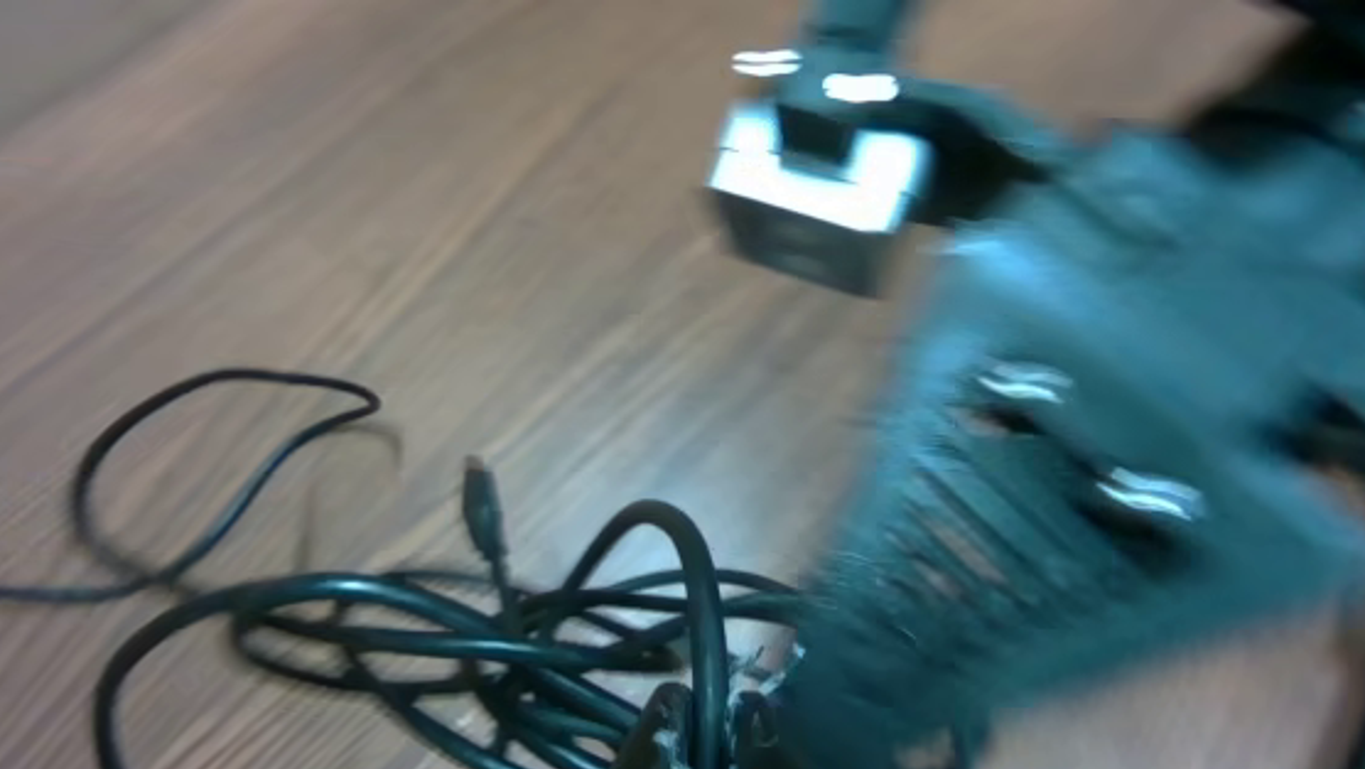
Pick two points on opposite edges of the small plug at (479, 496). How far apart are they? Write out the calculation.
Physical size ≈ 5.1 cm
Endpoints: (476, 457), (486, 562)
Apparent size = √((486 - 476)² + (562 - 457)²) = 105 px
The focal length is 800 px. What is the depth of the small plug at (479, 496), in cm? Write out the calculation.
Distance from the camera = focal length × physical size / apparent size = 800 × 5.1 / 105 = 38.9 cm
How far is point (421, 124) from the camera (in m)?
0.47
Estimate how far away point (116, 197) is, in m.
0.45
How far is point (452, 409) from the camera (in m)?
0.39
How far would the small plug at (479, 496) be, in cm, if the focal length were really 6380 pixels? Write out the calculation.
Distance from the camera = focal length × physical size / apparent size = 6380 × 5.1 / 105 = 309.9 cm
